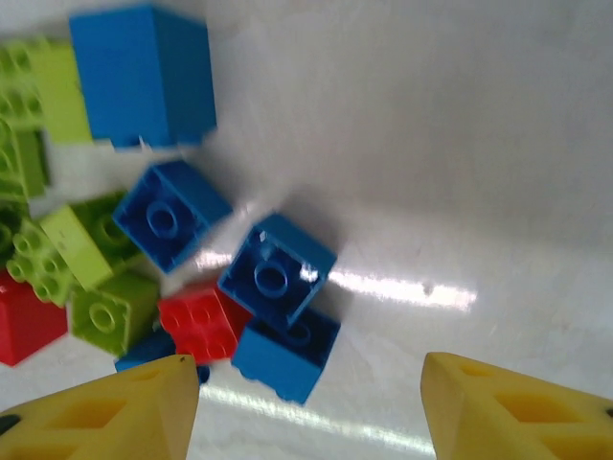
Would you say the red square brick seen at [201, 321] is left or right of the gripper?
My answer: left.

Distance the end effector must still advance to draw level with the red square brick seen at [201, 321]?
Looks like 0.053 m.

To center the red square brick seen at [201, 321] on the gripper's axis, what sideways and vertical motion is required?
Move the gripper 0.043 m left and 0.028 m down.

